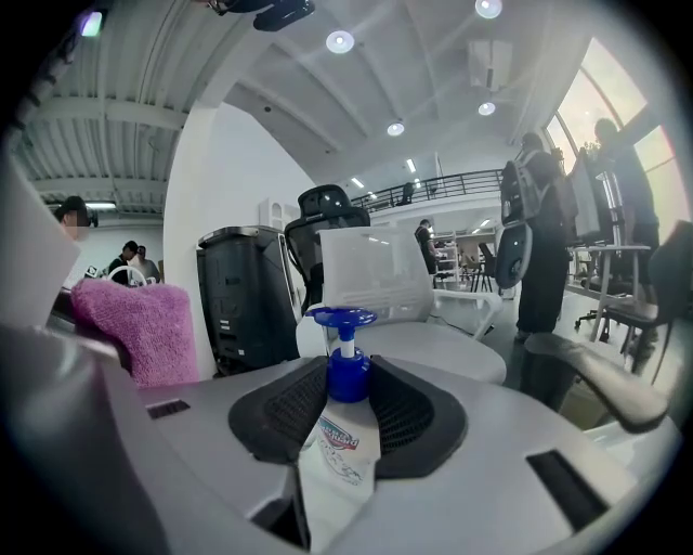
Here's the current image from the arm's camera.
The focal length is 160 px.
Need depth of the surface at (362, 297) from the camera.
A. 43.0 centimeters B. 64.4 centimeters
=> B. 64.4 centimeters
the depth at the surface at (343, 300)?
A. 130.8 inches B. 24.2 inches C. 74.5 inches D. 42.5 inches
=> B. 24.2 inches
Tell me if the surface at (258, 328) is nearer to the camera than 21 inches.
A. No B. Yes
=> A. No
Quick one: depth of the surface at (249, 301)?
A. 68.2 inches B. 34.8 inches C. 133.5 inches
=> B. 34.8 inches
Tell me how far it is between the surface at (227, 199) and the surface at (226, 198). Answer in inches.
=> 0.8 inches.
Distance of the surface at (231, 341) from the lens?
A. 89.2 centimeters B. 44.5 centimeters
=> A. 89.2 centimeters
